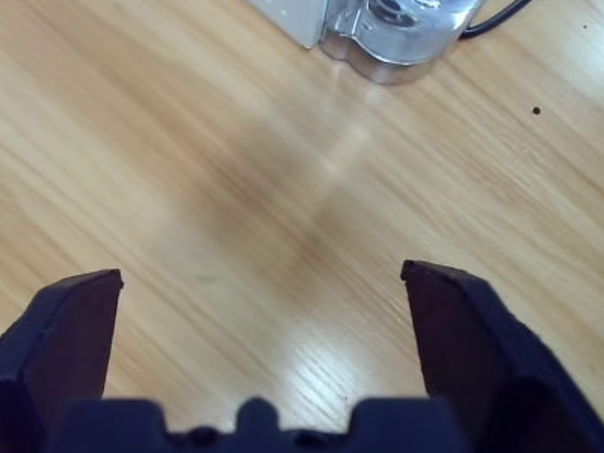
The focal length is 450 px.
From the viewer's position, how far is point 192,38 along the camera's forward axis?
0.998ft

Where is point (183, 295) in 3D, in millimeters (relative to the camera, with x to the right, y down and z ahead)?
(-75, 43, 276)

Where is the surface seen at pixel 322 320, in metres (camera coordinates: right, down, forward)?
(0.013, 0.059, 0.280)

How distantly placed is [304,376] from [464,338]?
0.641ft

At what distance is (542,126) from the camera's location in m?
0.31

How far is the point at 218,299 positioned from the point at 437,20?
0.19m

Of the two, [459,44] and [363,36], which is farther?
[459,44]

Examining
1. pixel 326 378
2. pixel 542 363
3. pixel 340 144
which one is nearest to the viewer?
pixel 542 363

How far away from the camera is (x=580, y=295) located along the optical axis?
294 mm

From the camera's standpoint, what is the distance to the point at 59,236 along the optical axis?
0.908 feet

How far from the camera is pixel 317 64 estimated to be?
12.09 inches

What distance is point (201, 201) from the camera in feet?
0.94

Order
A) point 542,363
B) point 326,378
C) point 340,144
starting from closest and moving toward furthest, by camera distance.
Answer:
point 542,363 < point 326,378 < point 340,144

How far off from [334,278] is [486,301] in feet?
0.63

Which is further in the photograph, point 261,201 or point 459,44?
point 459,44

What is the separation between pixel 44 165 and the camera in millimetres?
284

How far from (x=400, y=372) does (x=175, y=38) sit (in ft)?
0.84

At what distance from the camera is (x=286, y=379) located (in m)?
0.27

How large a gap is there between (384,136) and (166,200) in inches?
5.66

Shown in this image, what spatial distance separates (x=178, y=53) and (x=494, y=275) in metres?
0.24

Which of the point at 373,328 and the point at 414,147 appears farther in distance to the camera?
the point at 414,147

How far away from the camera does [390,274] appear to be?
0.29 meters

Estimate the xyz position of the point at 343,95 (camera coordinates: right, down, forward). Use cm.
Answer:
(2.5, -8.2, 30.5)
